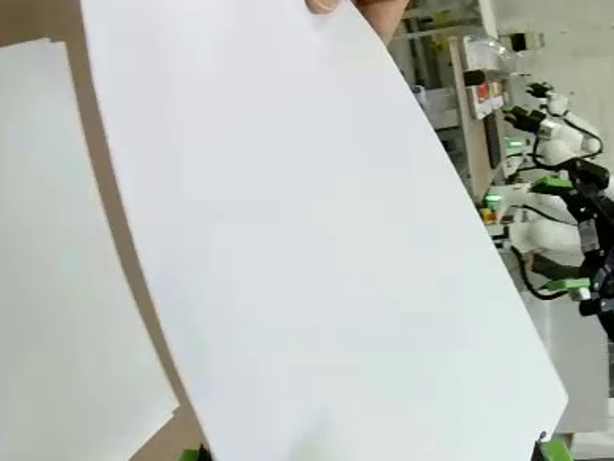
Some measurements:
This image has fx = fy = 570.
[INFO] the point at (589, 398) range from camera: 211.9 centimetres
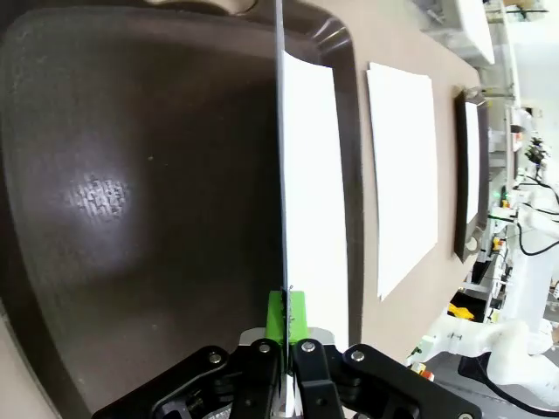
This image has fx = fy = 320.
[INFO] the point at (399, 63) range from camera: 37.4 centimetres
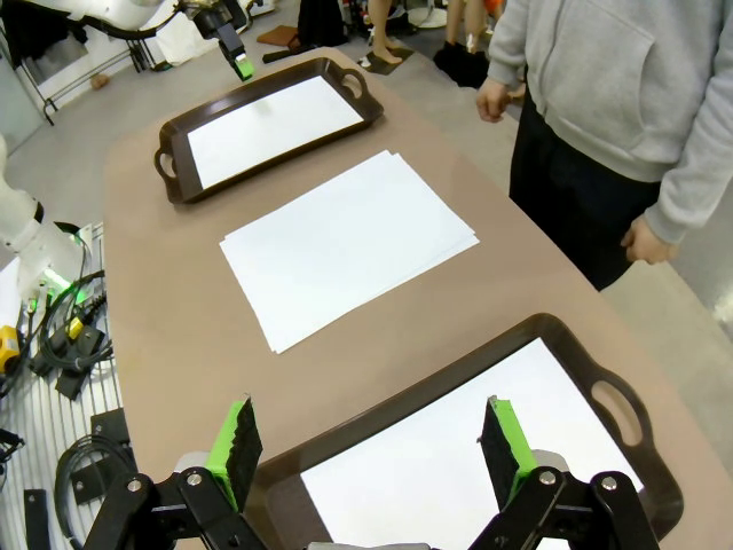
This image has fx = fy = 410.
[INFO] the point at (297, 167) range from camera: 63.8 centimetres
